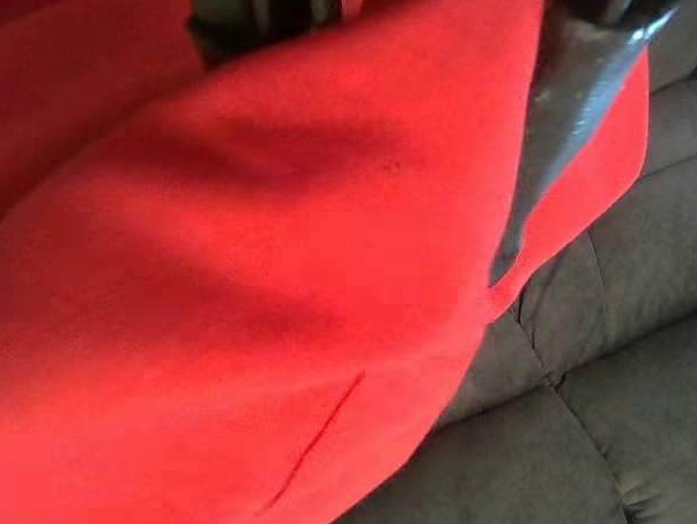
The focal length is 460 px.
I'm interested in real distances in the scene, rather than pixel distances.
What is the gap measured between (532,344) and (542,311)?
46mm

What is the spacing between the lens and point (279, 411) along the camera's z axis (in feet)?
0.221

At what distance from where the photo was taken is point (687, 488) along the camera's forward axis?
1.639 feet

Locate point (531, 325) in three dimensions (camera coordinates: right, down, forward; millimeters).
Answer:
(241, 84, 598)

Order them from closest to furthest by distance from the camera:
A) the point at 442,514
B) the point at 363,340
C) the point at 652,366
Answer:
1. the point at 363,340
2. the point at 442,514
3. the point at 652,366

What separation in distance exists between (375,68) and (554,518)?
1.841ft

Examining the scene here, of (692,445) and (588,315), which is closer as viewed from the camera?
(692,445)

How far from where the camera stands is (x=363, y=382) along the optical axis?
0.229 feet

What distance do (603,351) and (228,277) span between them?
649 mm

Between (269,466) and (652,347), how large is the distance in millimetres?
651

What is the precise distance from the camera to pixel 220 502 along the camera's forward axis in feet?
0.237

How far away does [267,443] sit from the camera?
6.9cm

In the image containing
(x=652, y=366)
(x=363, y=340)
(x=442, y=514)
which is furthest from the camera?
(x=652, y=366)

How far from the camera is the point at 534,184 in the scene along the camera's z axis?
62 mm

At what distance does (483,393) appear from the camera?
22.00 inches

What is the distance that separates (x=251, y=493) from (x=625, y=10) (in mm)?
83

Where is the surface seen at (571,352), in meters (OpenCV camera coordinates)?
(0.292, 0.118, 0.591)

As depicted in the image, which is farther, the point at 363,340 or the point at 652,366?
the point at 652,366

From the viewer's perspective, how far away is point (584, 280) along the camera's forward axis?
60.7 centimetres

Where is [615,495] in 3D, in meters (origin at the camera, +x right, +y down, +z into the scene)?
(0.301, 0.264, 0.503)

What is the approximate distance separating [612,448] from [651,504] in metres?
0.069

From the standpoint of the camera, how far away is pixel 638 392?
0.545 metres

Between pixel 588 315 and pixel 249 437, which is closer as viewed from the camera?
pixel 249 437
